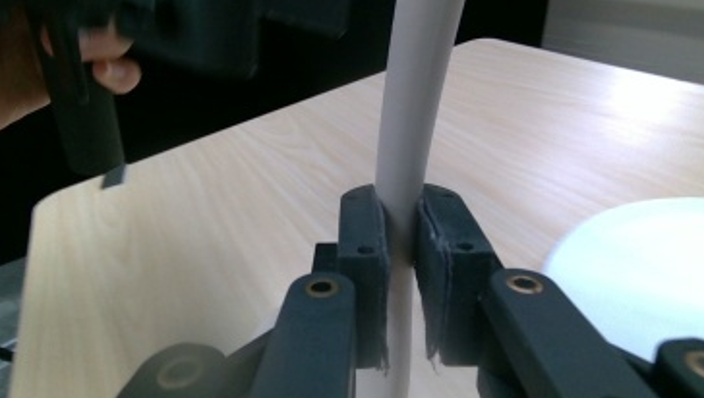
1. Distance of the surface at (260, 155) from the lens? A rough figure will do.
Around 43cm.
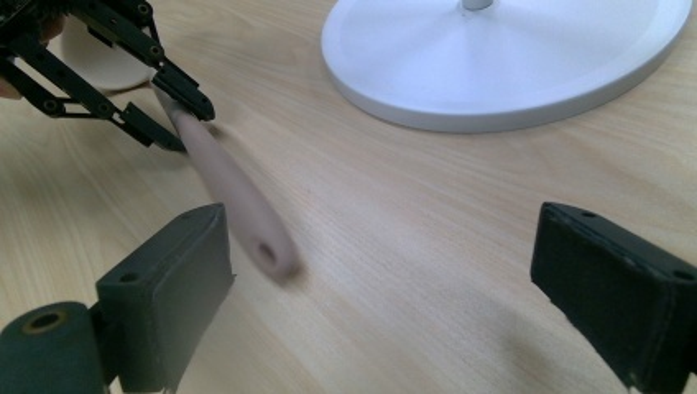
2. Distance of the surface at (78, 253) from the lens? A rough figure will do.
Around 20cm.
